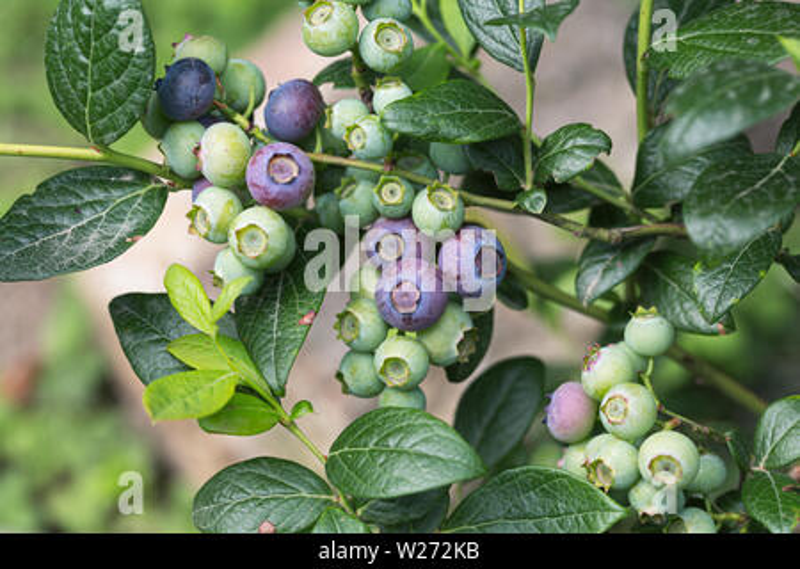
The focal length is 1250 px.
I need the width of the unripe green blueberry at 262,239.
Answer: 1.5 cm
would the purple speckled berry at 411,296 be more than 3 cm across
A. Yes B. No
Answer: B. No
The green leaf at 536,505 — depth?
A. 6.5 cm B. 3.2 cm C. 26.5 cm D. 13.1 cm
Answer: C. 26.5 cm
